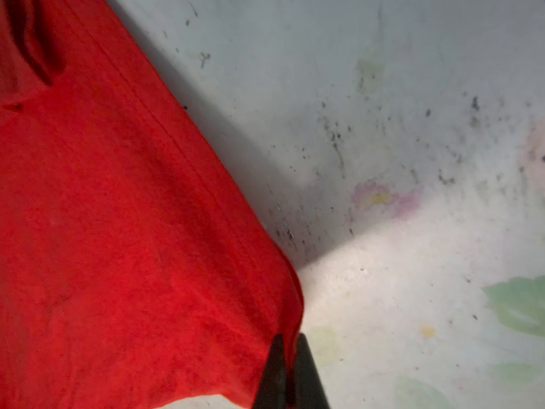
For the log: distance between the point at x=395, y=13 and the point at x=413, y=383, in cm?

16.7cm

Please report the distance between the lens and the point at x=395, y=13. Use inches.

3.0in

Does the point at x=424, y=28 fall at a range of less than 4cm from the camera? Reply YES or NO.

NO

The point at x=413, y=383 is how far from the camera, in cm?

12.4cm

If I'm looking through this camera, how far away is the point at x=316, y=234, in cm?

11.0cm

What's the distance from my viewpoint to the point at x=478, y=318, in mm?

102mm

